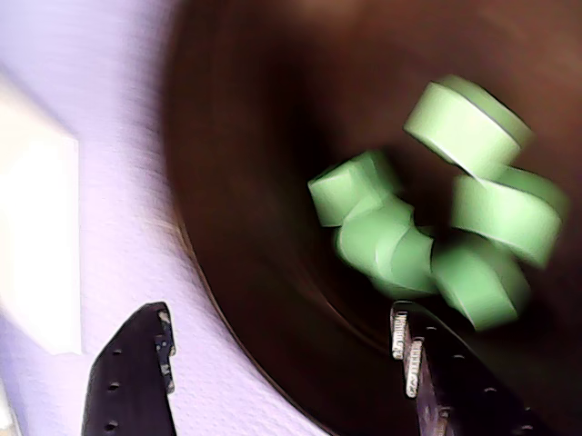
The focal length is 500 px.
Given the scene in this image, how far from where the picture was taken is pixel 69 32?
274 mm

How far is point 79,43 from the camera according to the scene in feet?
0.899

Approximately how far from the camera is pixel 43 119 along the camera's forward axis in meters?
0.302

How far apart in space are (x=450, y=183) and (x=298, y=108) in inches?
2.87

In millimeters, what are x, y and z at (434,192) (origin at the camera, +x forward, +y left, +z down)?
(215, -47, -10)

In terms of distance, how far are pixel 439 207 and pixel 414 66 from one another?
63 millimetres

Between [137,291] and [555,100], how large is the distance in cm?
27.7

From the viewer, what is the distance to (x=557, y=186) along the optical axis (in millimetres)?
186

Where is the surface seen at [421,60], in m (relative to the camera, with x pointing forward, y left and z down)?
(0.196, -0.039, -0.064)

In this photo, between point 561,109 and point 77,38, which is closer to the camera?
point 561,109

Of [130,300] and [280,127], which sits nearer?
[280,127]

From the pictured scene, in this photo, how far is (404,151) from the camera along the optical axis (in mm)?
215

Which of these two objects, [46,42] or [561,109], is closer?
[561,109]

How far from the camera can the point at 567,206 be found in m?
0.184

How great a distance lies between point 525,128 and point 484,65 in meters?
0.030

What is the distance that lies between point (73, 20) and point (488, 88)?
0.865 ft

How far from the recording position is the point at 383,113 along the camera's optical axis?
0.211 m

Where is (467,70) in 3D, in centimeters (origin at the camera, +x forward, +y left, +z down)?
(19.0, -5.8, -5.9)

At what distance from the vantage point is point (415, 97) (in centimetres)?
20.5

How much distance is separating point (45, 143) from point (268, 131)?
0.208 metres

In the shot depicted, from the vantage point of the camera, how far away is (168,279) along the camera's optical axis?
0.988 ft
